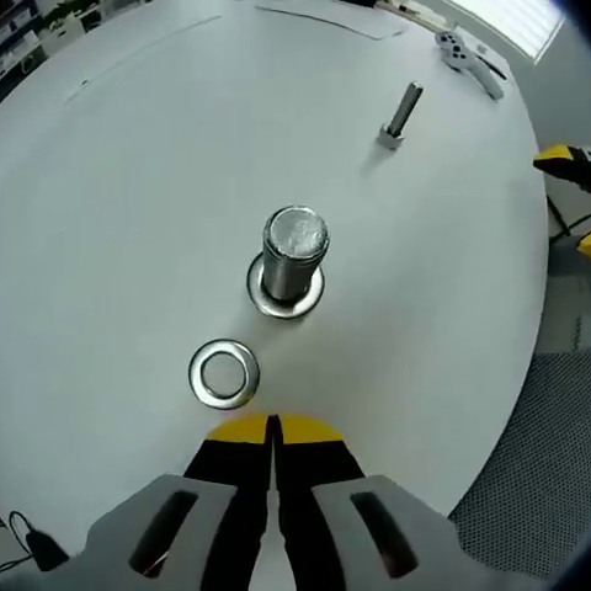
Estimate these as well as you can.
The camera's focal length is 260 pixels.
<question>0.02 m: is the small silver metal washer near 224,345 wider than that? Answer yes or no.</question>
<answer>yes</answer>
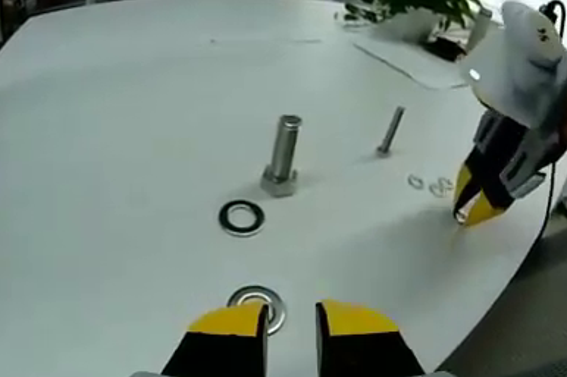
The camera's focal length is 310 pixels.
<question>0.05 m: is the small steel washer near 241,231 wider than that? Answer yes or no.</question>
<answer>no</answer>
